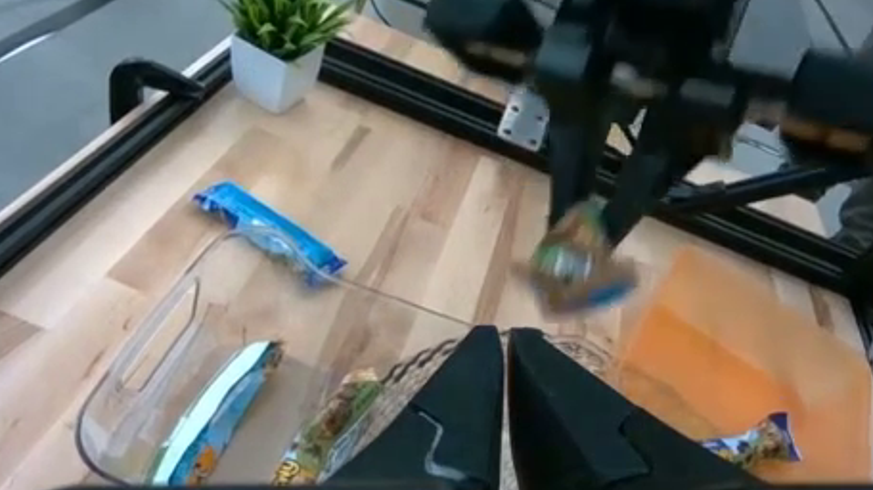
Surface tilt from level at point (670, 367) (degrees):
1
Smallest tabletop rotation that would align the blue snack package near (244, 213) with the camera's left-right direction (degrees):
30
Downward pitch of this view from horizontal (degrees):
43
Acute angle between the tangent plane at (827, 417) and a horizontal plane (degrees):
83
